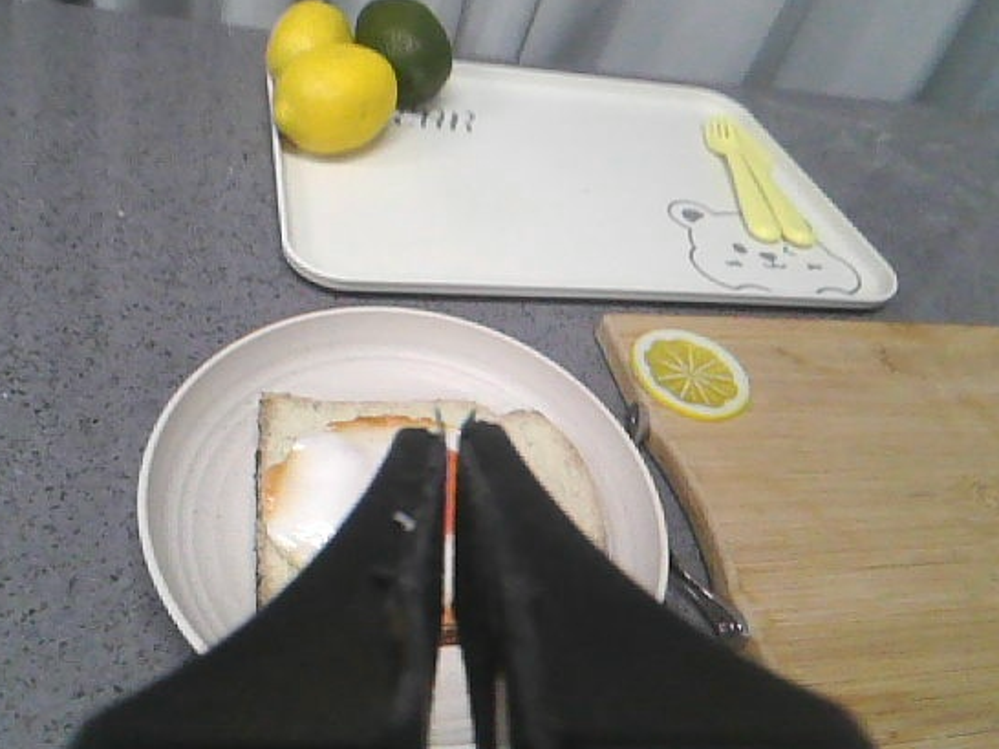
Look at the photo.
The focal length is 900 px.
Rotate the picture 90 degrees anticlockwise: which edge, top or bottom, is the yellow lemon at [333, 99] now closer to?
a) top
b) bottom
b) bottom
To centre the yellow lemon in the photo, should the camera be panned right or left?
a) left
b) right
a) left
